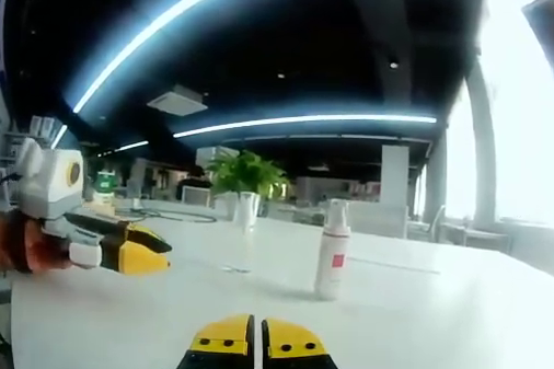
**Identify whichever of the green plant seen at (243, 172) and the bottle seen at (335, 232) lies farther from the camera.**
Probably the green plant.

**Let me check the distance from the green plant seen at (243, 172) to the bottle seen at (335, 232). I need it in meters.**
approx 0.687m

**What's the biggest dimension of the green plant seen at (243, 172), in meters?**
Somewhere around 0.337m.

